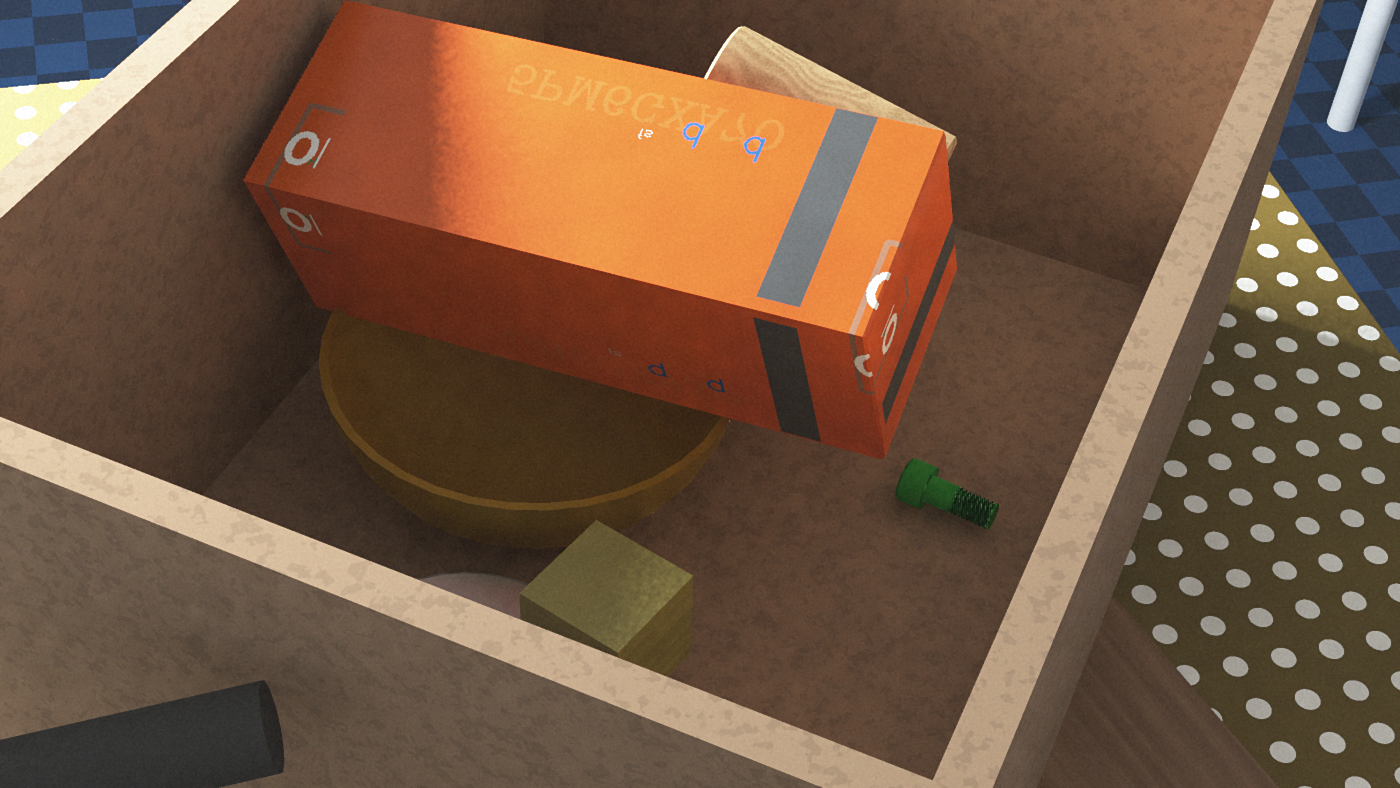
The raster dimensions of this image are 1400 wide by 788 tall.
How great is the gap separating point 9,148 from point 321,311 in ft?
0.587

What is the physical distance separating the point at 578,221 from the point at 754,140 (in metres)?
0.057

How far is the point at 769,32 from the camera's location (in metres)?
0.812

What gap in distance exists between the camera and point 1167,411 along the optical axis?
638 mm

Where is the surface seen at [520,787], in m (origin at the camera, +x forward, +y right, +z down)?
(0.487, -0.041, 0.090)

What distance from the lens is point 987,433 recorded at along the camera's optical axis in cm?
75.5

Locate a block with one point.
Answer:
(615, 600)

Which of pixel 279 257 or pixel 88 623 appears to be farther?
pixel 279 257

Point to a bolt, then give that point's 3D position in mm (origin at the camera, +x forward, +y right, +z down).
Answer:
(942, 494), at (716, 82, 34)

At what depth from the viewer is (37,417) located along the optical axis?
1.962 feet

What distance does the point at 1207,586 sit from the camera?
715 millimetres

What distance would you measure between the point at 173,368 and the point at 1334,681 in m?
0.384

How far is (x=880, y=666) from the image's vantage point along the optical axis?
67.6cm

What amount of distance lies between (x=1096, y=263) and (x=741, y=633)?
0.233m

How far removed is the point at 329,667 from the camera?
488mm

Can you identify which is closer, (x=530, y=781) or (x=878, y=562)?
(x=530, y=781)

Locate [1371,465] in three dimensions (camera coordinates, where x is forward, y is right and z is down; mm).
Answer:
(762, 240, 26)

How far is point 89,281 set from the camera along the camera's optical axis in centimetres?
60.0

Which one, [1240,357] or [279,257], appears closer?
[279,257]
